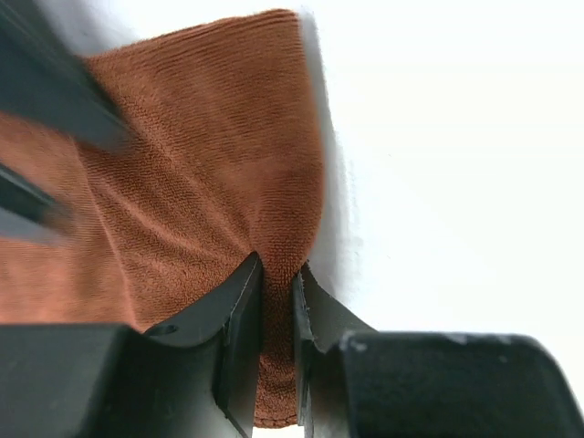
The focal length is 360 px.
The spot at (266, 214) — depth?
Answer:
Approx. 14 centimeters
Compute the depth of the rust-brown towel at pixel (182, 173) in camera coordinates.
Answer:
Approx. 15 centimeters
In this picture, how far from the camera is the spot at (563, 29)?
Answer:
Approx. 12 centimeters
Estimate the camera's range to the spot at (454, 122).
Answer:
Approx. 13 centimeters
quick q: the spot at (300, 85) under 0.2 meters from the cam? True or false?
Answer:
True
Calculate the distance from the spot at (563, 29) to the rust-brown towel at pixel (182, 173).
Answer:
Approx. 14 centimeters
